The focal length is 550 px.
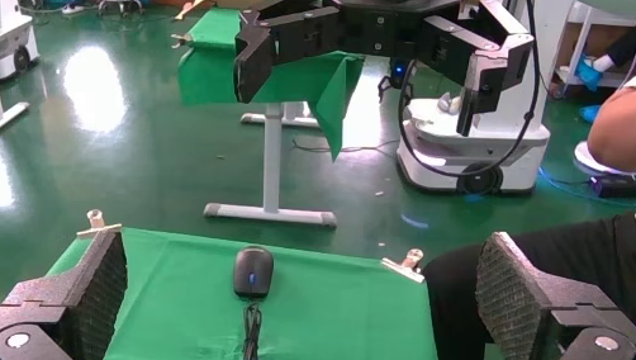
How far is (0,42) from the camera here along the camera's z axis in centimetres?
316.5

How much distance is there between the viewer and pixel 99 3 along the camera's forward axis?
4.76 meters

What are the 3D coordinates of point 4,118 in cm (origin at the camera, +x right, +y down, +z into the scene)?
(-161.0, -31.9, 271.5)

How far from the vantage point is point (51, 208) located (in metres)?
2.11

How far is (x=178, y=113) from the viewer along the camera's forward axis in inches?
118.63

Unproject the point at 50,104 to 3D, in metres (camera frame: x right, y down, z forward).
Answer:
(-1.493, -0.422, 2.976)

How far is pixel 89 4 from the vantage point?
483.2 centimetres

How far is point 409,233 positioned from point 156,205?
1011 millimetres

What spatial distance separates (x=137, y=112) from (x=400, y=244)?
66.98 inches

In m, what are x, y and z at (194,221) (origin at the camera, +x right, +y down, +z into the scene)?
(-0.487, 0.162, 2.125)

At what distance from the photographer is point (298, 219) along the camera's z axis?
2098mm

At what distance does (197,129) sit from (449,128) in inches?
50.02

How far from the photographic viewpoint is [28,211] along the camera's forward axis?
2081 millimetres

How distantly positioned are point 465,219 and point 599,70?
67.08 inches

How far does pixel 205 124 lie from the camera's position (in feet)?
9.56

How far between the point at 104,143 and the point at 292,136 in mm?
922

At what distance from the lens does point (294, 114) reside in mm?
2987

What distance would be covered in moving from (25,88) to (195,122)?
110.8 cm
